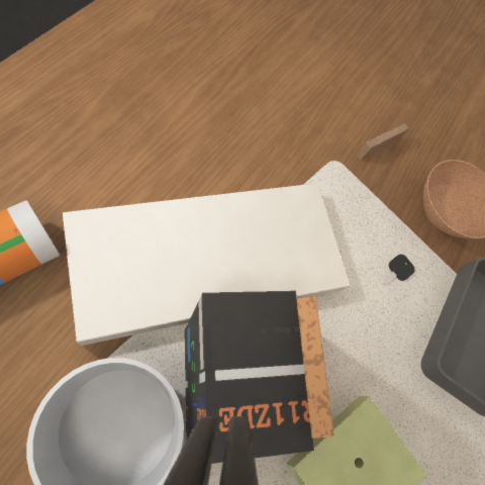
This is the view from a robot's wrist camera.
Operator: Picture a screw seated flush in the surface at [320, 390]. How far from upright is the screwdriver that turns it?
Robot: 22°
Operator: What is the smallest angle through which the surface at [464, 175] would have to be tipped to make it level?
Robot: 62°
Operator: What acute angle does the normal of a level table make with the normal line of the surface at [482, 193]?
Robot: 62°
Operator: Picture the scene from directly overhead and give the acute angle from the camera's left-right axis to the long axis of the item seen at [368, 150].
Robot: 33°
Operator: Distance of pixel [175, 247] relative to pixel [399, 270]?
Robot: 23 cm
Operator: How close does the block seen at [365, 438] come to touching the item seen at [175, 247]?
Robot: 10 cm
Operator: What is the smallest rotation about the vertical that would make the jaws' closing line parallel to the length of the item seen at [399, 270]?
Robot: 38°
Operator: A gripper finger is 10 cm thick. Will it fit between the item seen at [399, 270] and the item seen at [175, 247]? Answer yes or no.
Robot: No
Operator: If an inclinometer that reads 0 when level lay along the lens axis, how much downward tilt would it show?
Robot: 66°
